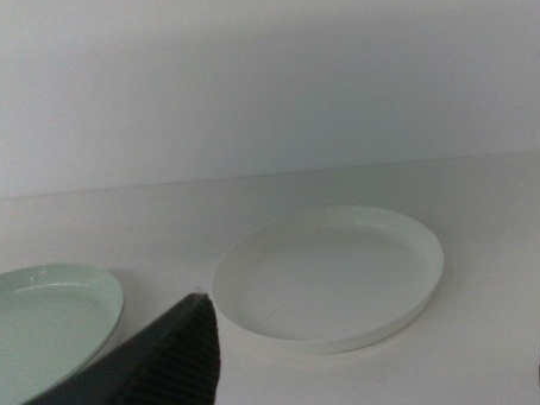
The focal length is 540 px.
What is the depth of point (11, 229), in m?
0.593
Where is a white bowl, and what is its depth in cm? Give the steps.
Pixel: (328, 274)
Opposite edges: (211, 289), (443, 273)
Span in pixels = √((443 - 211)² + (289 - 273)²) = 233 px
True span ≈ 18.0 cm
Distance = focal length × true span / span in pixels = 540 × 18.0 / 233 = 41.7 cm
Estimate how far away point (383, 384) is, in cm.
33.8
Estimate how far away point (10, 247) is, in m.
0.556
